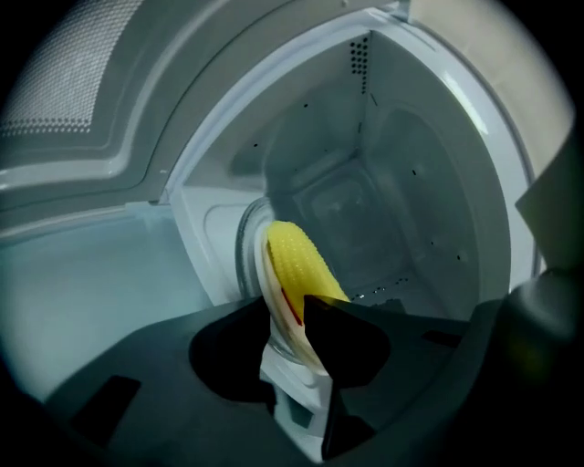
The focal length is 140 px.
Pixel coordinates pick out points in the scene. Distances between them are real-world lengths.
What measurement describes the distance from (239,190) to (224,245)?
3.03 inches

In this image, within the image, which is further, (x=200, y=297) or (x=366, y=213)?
(x=366, y=213)

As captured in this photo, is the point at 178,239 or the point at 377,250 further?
the point at 377,250

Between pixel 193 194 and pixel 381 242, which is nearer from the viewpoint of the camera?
pixel 193 194

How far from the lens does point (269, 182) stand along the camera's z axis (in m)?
0.213

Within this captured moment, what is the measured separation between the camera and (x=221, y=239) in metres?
0.110

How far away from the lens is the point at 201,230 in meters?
0.100

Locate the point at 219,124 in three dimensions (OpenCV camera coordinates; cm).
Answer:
(-4.6, -6.8, 6.9)

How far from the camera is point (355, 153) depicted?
24.1cm

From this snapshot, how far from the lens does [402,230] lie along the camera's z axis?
0.767 feet

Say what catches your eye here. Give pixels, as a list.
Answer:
- yellow corn [298, 264]

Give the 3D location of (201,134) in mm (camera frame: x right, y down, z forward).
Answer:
(-59, -63, 69)

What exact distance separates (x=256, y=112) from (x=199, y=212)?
89mm

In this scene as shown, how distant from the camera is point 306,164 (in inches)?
9.37

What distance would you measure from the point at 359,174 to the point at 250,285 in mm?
290

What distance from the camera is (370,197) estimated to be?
0.268 metres

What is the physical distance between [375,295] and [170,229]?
0.368m

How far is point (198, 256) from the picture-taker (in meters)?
0.098
